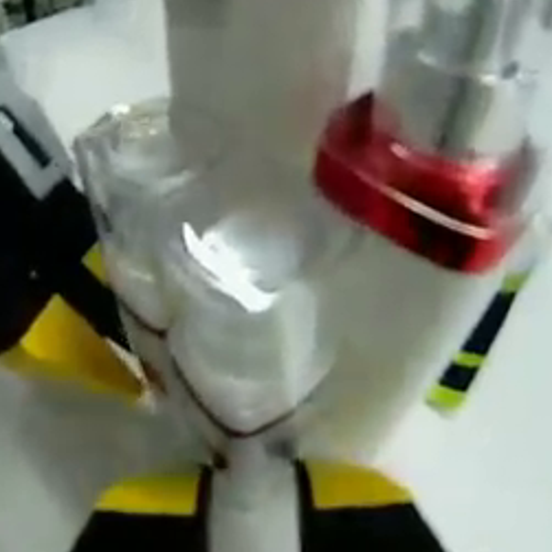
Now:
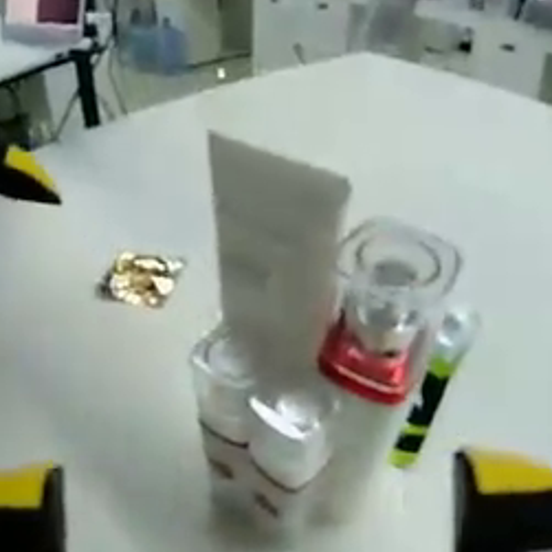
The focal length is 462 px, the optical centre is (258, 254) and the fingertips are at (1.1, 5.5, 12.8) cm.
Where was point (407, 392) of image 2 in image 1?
[493, 252]
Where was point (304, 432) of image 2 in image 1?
[269, 293]
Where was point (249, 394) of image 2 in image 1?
[179, 218]
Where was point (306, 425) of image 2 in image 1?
[273, 280]
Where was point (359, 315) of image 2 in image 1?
[404, 61]
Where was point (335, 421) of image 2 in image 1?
[336, 282]
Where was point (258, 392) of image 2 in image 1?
[194, 213]
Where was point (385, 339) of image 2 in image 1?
[462, 120]
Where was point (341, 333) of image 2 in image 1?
[366, 118]
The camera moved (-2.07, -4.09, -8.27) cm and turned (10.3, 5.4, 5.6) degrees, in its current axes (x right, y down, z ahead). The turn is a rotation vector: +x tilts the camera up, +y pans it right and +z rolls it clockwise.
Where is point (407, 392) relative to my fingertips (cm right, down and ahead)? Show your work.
Same point in image 1: (493, 252)
Lens distortion: too large to triangulate
Estimated depth ≈ 15.3 cm
Right of the camera ≈ 5.3 cm
Down from the camera ≈ 4.9 cm
Offset = (right, down, depth) - fingertips = (5.3, 4.9, 15.3) - (1.1, 5.5, 12.8) = (4.2, -0.6, 2.5) cm
Is that point where the fingertips would close? no
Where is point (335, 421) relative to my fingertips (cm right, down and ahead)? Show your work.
Same point in image 1: (336, 282)
Lens distortion: too large to triangulate
Estimated depth ≈ 16.2 cm
Right of the camera ≈ 2.8 cm
Down from the camera ≈ 6.2 cm
Offset = (right, down, depth) - fingertips = (2.8, 6.2, 16.2) - (1.1, 5.5, 12.8) = (1.7, 0.7, 3.4) cm
Is that point where the fingertips would close? no
